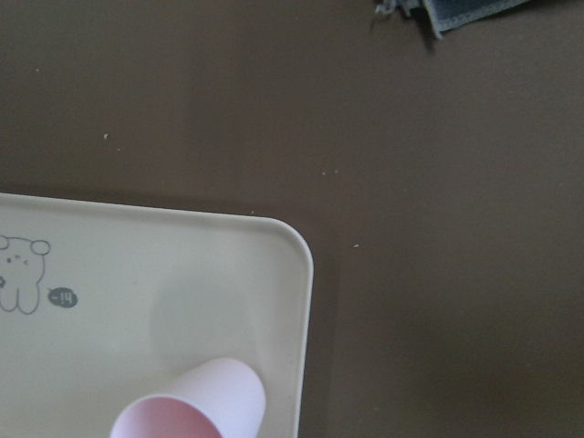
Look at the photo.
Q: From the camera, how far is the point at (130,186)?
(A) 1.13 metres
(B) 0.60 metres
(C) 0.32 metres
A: (C)
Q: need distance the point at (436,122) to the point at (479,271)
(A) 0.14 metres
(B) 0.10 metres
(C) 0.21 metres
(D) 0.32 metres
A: (B)
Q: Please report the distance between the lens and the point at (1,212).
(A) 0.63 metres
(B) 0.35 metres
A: (B)
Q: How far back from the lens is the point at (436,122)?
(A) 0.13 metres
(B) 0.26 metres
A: (B)
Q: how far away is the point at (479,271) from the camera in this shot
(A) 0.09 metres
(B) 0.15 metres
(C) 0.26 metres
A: (C)
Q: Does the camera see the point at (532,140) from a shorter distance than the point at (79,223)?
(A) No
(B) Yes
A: (B)
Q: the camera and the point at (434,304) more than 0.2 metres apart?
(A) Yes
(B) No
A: (A)
